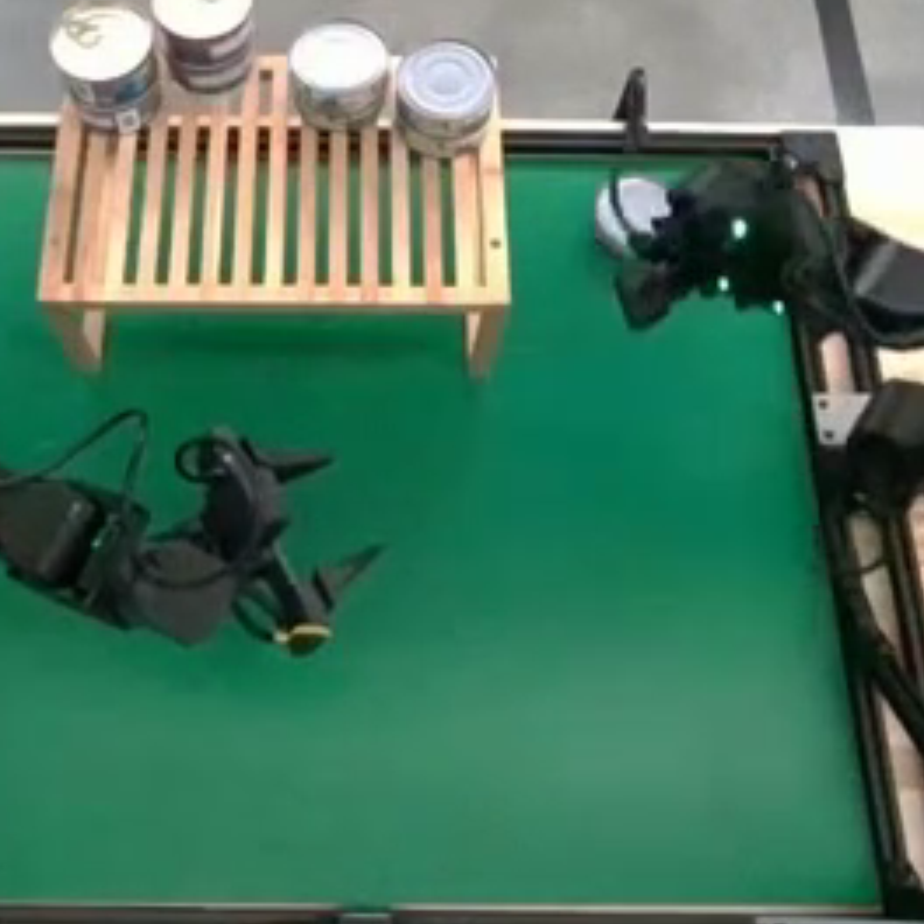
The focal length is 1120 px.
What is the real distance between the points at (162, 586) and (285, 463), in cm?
18.9
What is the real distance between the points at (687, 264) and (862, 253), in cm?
15.9
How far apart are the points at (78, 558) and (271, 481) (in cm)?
14.2
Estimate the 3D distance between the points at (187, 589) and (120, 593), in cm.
5.3
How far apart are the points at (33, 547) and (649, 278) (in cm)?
52.8
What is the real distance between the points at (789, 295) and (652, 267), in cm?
11.4
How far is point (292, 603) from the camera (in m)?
0.796
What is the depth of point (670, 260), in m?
0.946
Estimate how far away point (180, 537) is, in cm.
80.6
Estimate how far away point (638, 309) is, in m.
0.932
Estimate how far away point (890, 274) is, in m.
0.796
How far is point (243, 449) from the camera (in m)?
0.855
